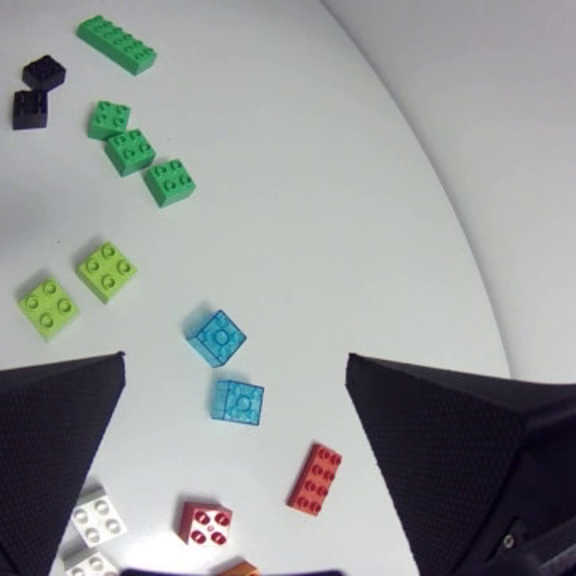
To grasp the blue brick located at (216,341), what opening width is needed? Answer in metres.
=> 0.033
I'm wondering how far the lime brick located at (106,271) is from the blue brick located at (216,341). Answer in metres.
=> 0.095
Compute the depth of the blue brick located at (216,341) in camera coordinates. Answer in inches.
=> 10.5
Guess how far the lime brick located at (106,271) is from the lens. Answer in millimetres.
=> 243
